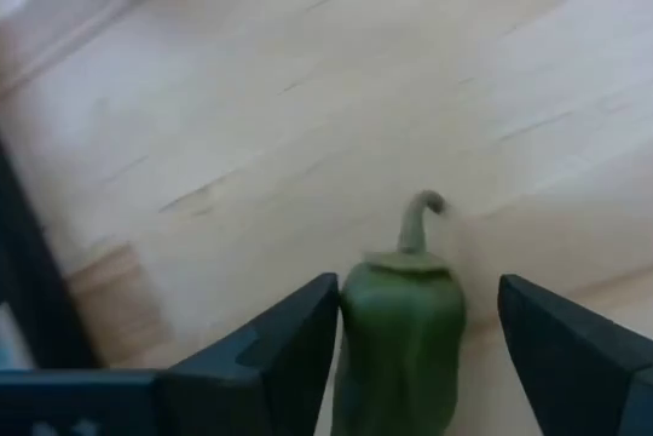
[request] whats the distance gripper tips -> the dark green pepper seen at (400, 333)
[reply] 0.6 inches.
